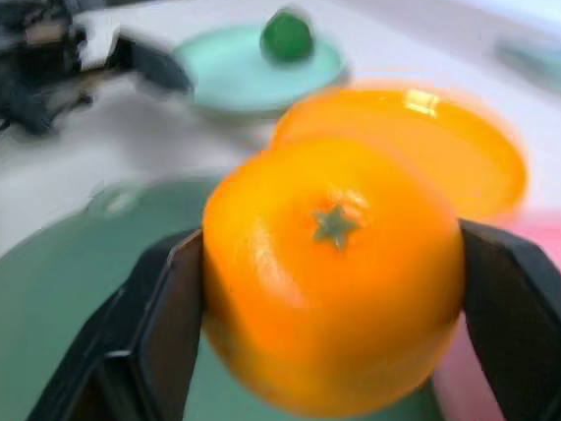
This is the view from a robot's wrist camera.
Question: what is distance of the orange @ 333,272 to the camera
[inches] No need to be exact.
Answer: 3 in

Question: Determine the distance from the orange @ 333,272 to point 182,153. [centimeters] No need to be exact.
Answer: 27 cm

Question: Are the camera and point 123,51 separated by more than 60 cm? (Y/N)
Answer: N

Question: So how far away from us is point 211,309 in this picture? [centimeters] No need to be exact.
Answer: 9 cm

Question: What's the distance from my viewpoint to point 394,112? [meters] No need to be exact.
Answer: 0.36 m

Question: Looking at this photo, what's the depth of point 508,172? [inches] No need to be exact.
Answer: 11 in

